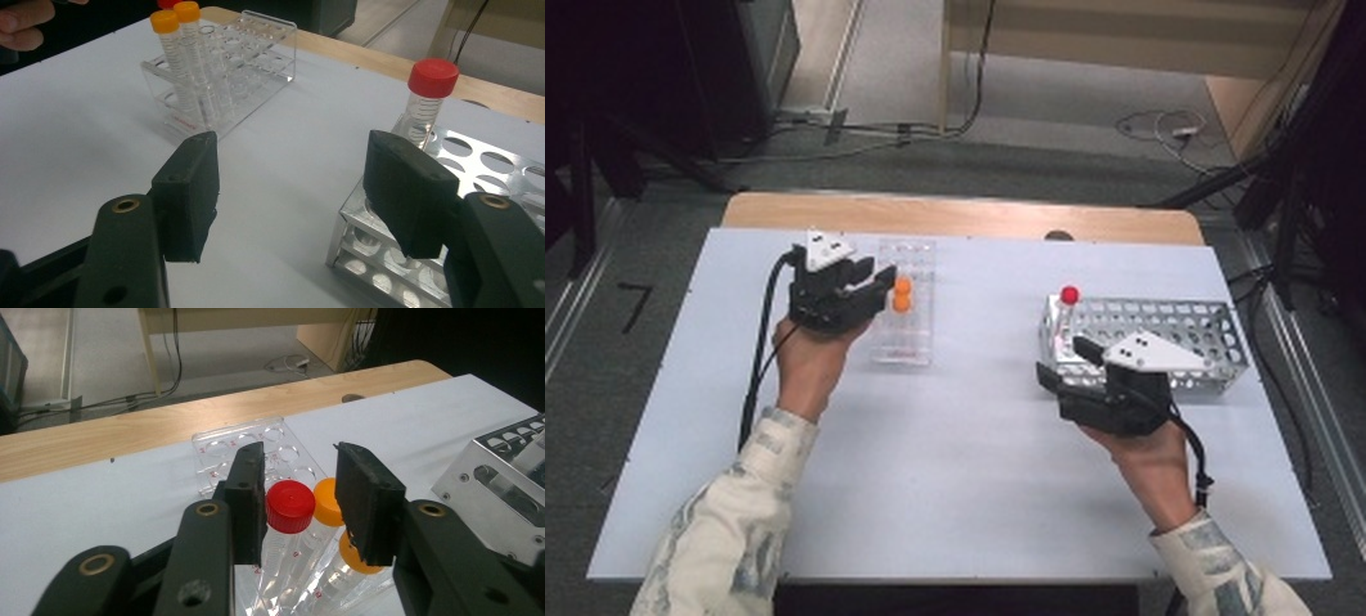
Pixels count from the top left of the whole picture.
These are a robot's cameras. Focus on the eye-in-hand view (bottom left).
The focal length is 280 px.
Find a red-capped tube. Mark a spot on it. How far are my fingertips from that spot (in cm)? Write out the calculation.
Where the fingertips would meet: at (296, 480), depth ≈ 11.4 cm
Red-capped tube: at (291, 504), depth ≈ 10.3 cm
Ahead = object depth - fingertip depth = 10.3 - 11.4 = -1.1 cm
Right of the fingertips ≈ -0.3 cm
Down from the fingertips ≈ 0.8 cm
Total distance = sqrt(ahead^2 + right^2 + down^2) = sqrt((-1.1)^2 + (-0.3)^2 + 0.8^2) = 1.4 cm
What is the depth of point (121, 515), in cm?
24.3
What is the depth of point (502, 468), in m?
0.233
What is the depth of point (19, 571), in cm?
20.3
